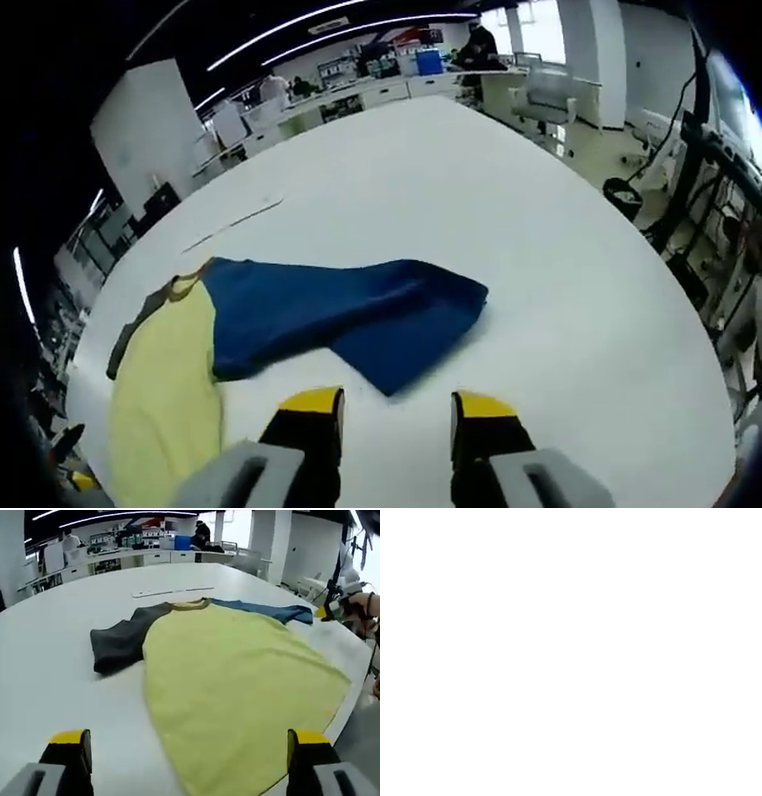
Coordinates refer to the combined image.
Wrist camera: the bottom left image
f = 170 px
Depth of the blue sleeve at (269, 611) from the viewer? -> 46 cm, roughly.
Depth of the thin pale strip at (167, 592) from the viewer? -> 53 cm, roughly.
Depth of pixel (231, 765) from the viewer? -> 14 cm, roughly.
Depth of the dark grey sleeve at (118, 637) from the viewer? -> 27 cm, roughly.
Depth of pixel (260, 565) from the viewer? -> 250 cm, roughly.
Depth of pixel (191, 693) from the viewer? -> 21 cm, roughly.
